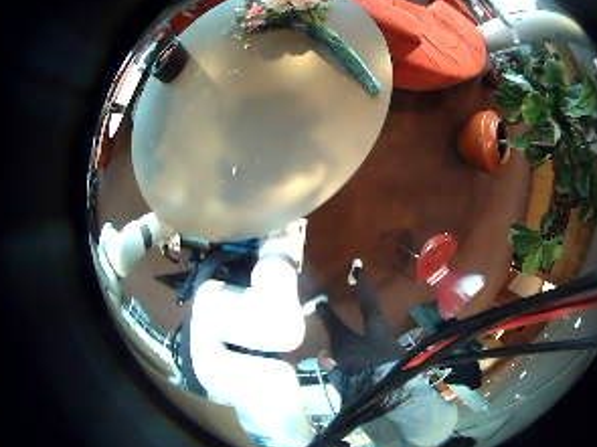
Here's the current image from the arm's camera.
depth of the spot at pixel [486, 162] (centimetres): 53.1
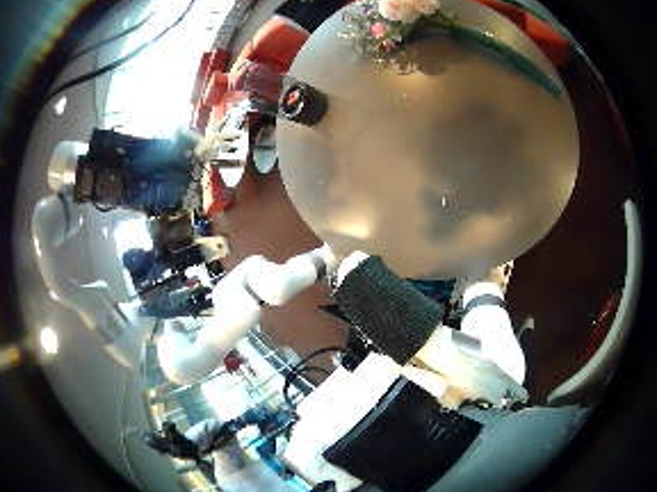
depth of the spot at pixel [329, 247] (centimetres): 54.7
